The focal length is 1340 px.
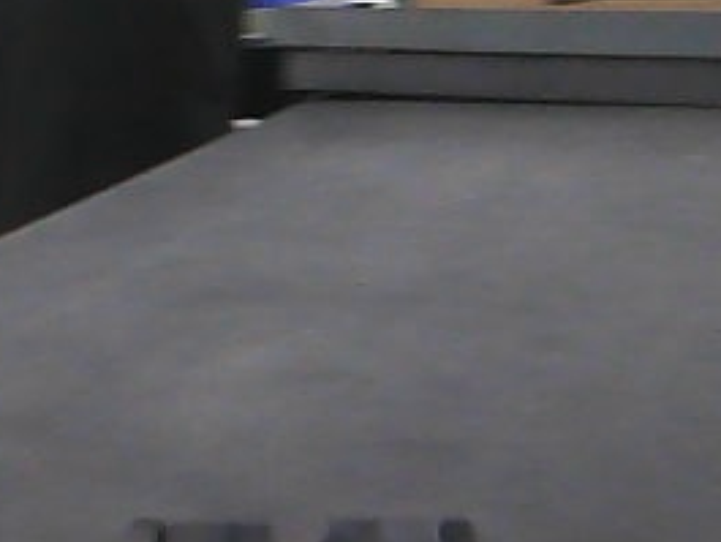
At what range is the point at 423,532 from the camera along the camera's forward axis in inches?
4.19

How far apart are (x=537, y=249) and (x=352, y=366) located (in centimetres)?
18.4

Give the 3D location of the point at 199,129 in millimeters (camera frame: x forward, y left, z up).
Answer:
(1091, 132, 116)

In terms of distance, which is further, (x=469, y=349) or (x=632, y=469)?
(x=469, y=349)

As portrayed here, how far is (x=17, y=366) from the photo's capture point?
623 mm

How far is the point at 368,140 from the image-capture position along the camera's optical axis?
104.8 cm

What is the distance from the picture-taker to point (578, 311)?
686 mm

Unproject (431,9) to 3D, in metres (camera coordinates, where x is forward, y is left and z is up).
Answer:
(1.145, -0.060, 0.223)

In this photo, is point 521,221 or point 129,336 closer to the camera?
point 129,336

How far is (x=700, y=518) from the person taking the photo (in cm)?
48.0

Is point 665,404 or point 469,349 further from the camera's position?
point 469,349

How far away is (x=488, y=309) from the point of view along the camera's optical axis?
0.693 metres

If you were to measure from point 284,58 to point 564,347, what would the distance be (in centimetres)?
58.2

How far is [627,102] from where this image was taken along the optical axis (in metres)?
1.146

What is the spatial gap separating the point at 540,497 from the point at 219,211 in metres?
0.417

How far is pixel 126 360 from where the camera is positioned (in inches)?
24.89

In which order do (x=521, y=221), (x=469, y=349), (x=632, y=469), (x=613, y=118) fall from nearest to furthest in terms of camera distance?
(x=632, y=469)
(x=469, y=349)
(x=521, y=221)
(x=613, y=118)

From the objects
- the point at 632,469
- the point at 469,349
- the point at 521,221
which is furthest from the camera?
the point at 521,221

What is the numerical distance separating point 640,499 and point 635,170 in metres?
0.477

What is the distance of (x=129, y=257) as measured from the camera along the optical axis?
0.776 m

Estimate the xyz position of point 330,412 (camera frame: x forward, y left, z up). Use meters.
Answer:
(0.582, 0.013, -0.061)

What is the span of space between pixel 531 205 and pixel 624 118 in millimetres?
267

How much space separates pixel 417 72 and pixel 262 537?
3.492ft
